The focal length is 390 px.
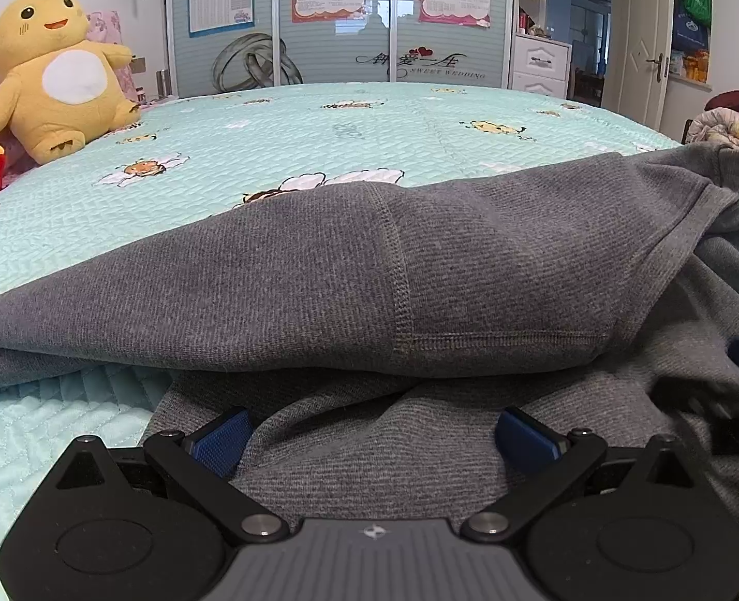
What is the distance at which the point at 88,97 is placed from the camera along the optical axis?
745mm

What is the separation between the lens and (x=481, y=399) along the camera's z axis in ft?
0.47

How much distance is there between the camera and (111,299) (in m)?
0.14

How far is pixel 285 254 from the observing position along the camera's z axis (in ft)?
0.48

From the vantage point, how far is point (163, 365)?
0.14 meters

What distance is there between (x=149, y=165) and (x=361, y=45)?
6.300 ft

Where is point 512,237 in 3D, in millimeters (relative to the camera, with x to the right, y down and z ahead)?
(55, -25, 141)

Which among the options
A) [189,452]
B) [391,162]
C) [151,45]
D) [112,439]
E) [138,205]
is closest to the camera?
[189,452]

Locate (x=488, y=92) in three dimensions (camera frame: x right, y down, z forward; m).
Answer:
(0.399, -0.708, 1.123)

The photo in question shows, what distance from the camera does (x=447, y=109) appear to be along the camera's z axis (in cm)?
76.0

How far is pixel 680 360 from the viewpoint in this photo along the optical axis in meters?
0.15

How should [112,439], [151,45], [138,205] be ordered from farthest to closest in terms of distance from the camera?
[151,45] → [138,205] → [112,439]

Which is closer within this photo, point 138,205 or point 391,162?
point 138,205

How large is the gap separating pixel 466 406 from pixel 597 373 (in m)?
0.07

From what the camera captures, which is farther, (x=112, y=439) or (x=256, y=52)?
(x=256, y=52)

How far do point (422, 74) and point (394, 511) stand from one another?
2355 millimetres

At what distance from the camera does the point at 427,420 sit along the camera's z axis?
0.13m

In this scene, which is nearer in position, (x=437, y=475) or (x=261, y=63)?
(x=437, y=475)

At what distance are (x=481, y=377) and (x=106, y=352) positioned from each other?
15.8 cm

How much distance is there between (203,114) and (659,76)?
2.66 meters

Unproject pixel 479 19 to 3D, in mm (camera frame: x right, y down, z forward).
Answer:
(627, -1644, 1732)

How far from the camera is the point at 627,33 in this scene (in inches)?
74.06

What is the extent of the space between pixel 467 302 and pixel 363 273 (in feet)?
0.12
